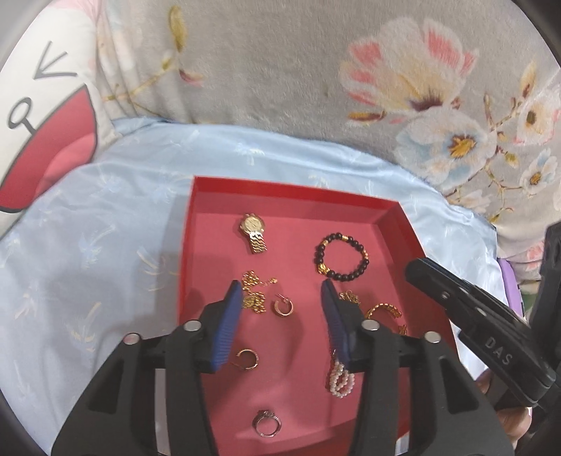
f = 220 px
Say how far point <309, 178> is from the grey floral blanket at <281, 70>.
~14.9 cm.
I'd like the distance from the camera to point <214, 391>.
~11.9 cm.
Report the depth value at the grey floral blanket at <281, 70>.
~22.3 cm.
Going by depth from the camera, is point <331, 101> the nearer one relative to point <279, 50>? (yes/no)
No.
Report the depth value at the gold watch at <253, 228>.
~20.1 cm.
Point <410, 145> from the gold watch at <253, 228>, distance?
~29.9 cm.
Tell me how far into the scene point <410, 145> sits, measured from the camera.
~29.9 cm.
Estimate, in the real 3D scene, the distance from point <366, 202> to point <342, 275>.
~9.2 cm.
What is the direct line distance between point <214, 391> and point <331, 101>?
~34.7 cm.
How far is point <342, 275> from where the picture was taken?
~21.0 cm.
